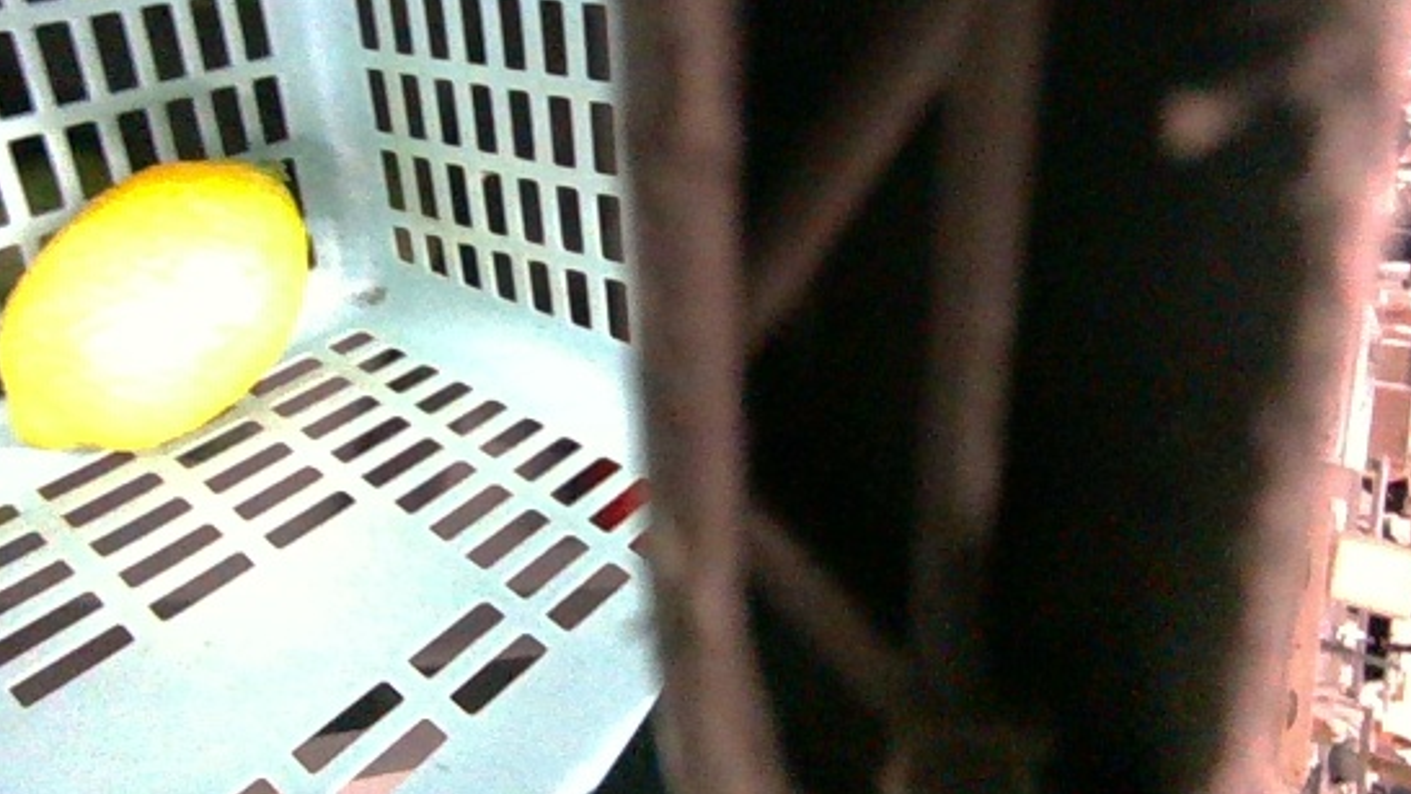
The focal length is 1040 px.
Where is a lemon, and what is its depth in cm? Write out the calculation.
Location: (112, 363)
Edges: (152, 169), (152, 446)
Size in pixels = 446 − 169 = 277 px
Actual size ≈ 7.4 cm
Distance = focal length × actual size / size in pixels = 1040 × 7.4 / 277 = 27.8 cm
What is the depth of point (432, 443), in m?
0.289
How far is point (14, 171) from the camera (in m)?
0.263
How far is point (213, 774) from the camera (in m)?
0.207
